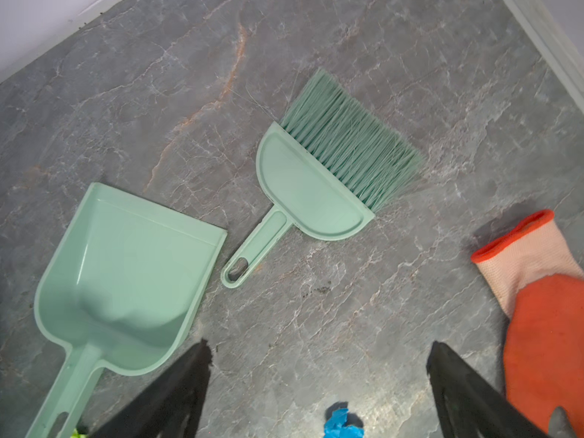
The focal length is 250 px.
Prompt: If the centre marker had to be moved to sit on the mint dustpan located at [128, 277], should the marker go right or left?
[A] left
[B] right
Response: A

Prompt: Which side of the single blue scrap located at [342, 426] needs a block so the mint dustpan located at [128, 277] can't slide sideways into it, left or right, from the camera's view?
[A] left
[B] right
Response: A

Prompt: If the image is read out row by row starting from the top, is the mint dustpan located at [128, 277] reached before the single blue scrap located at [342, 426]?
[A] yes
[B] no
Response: A

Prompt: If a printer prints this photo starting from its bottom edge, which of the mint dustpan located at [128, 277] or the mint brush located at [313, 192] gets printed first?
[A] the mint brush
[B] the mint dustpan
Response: B

